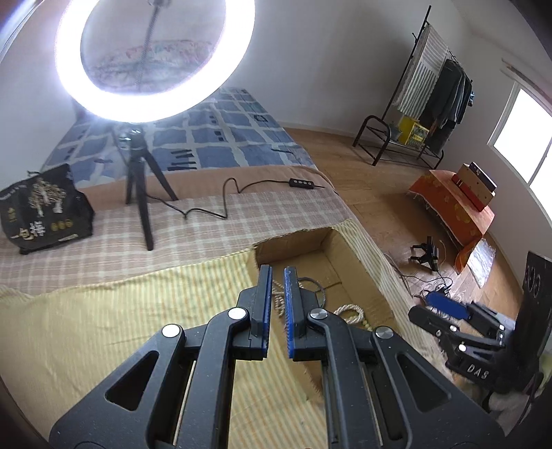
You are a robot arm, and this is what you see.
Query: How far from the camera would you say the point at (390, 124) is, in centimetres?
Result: 163.4
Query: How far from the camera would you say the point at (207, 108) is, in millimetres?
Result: 852
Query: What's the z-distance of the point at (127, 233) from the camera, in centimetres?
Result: 32.5
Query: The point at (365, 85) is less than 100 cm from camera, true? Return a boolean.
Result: false
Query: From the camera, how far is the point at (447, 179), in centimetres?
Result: 130.0
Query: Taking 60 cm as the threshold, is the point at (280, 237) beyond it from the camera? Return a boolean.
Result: false
